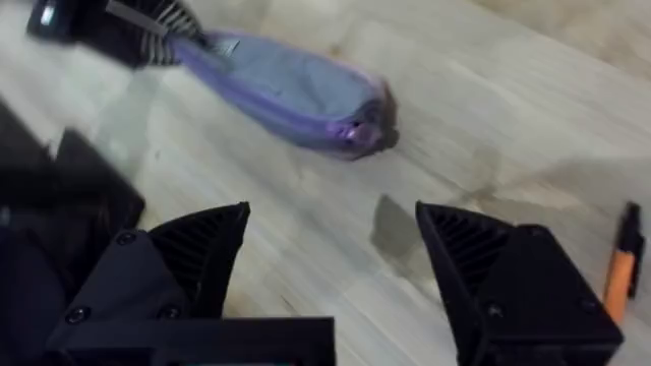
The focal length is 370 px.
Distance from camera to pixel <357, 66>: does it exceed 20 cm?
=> yes
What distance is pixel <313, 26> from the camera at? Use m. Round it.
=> 0.37 m
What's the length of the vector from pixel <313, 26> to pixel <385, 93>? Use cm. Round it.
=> 10 cm
